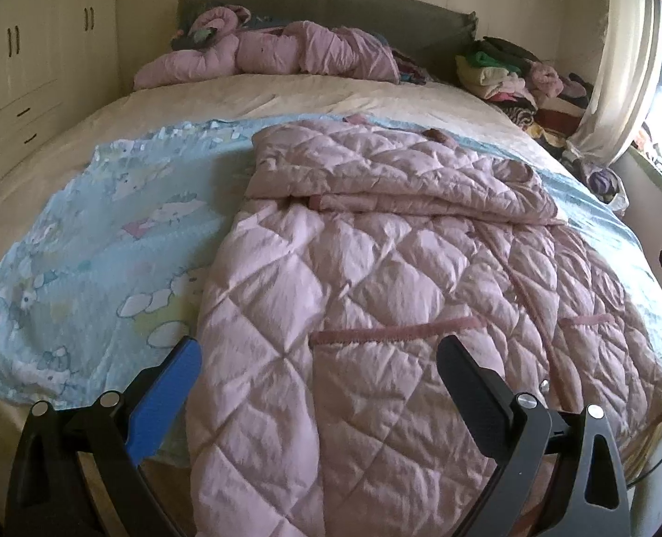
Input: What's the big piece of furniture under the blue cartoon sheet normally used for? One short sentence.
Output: It's a bed, used for sleeping on.
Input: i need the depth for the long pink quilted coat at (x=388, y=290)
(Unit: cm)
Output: 23.0
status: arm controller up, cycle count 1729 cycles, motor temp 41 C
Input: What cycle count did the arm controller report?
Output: It reported 1729 cycles.
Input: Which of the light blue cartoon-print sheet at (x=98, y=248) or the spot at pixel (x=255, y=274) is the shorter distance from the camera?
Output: spot at pixel (x=255, y=274)
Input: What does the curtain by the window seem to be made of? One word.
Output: Fabric
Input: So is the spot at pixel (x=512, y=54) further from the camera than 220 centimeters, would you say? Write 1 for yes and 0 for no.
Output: 0
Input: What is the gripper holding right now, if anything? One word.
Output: Nothing
